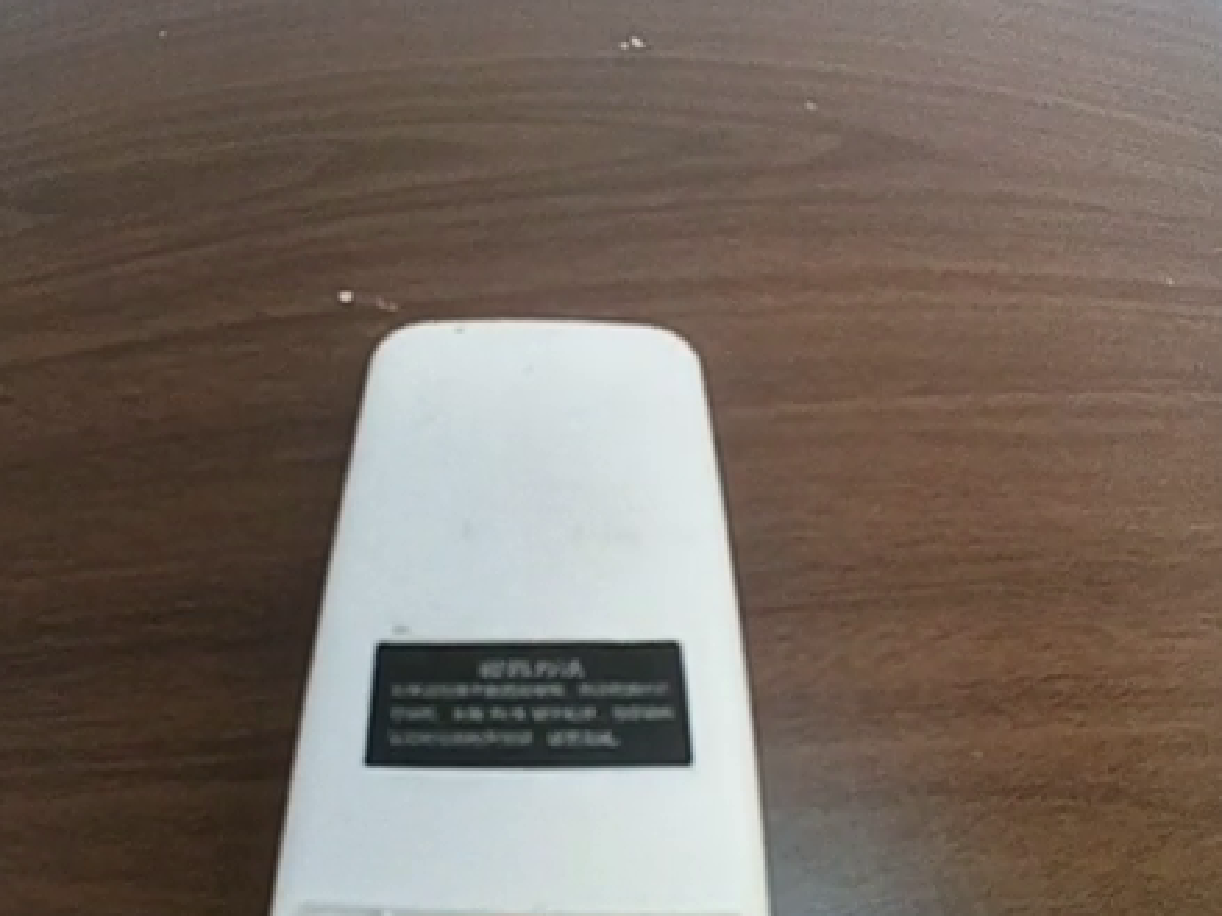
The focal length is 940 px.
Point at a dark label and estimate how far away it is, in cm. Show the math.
Location: (457, 705)
Opposite edges: (371, 705), (686, 705)
Size in the image = 686 - 371 = 315 px
Physical size ≈ 3.6 cm
Distance = focal length · physical size / size in the image = 940 · 3.6 / 315 = 10.7 cm
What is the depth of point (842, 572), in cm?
14.1
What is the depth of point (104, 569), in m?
0.144
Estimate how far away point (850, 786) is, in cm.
12.3
